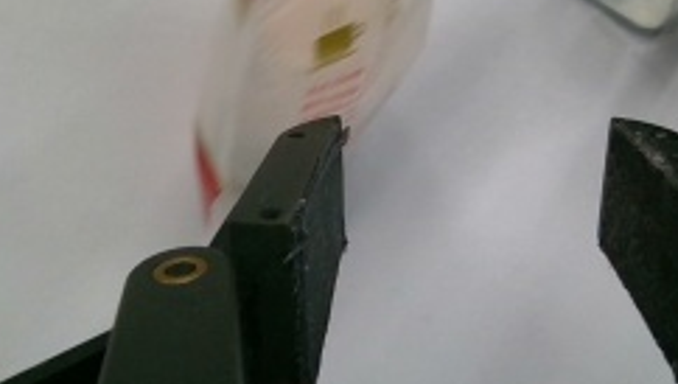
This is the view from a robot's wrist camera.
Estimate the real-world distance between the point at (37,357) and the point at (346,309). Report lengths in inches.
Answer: Approx. 4 in.
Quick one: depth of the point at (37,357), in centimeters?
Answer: Approx. 20 cm.
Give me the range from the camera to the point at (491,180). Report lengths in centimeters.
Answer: Approx. 26 cm.
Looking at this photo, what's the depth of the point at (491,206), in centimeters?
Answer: Approx. 26 cm.
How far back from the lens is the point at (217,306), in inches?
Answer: Approx. 3 in.
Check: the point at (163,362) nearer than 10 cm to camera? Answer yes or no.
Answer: Yes.
